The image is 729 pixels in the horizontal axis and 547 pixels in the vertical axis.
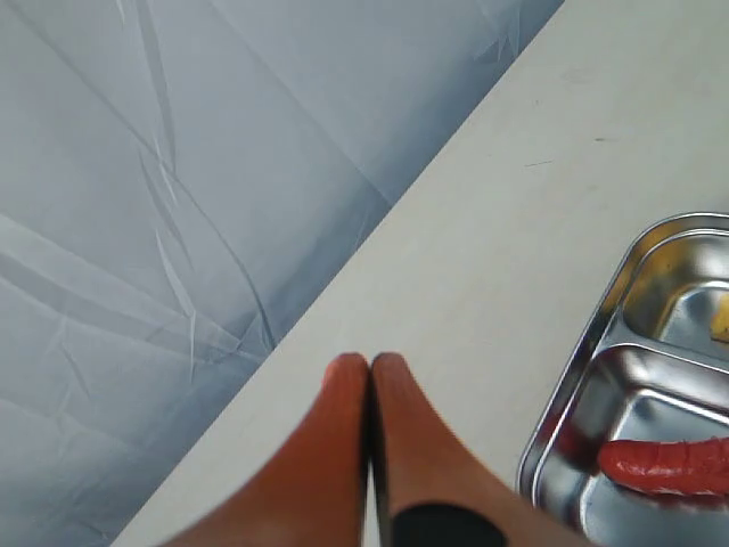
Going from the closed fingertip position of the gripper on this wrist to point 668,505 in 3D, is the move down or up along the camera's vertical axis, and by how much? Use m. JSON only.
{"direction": "down", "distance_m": 0.112}

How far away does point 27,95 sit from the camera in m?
0.44

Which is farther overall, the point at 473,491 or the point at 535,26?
the point at 535,26

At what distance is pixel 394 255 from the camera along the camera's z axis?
1.953ft

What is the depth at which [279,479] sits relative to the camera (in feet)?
0.24

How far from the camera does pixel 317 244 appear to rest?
640mm

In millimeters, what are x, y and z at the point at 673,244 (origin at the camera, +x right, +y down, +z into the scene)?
(197, -2, 358)

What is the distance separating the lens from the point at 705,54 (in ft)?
1.65

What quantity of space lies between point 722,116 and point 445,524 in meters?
0.50

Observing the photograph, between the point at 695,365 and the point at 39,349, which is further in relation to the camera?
the point at 39,349

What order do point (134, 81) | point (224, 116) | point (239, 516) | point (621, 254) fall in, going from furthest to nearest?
point (224, 116) > point (134, 81) > point (621, 254) > point (239, 516)

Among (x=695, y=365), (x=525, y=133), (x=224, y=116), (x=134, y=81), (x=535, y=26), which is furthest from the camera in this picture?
(x=535, y=26)

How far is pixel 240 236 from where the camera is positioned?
0.58m

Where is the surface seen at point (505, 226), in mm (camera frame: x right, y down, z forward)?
(133, -20, 524)

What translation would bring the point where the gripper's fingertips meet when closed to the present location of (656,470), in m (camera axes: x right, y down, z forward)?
(0.158, 0.089, 0.189)

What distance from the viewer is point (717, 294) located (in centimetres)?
36.9

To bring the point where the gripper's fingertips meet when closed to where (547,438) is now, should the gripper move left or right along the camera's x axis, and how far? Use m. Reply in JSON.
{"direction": "right", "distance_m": 0.104}

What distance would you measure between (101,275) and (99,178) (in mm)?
91

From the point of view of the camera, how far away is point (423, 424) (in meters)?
0.09

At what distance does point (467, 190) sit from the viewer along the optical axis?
23.10 inches

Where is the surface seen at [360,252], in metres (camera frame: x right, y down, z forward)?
(-0.003, 0.005, 0.633)

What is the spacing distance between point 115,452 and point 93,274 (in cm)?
20.5

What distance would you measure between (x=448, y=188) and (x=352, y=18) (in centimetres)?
19.9

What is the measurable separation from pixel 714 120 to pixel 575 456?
0.30m

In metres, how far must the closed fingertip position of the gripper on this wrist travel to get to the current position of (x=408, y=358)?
0.39

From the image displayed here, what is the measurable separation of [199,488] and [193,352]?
134 mm
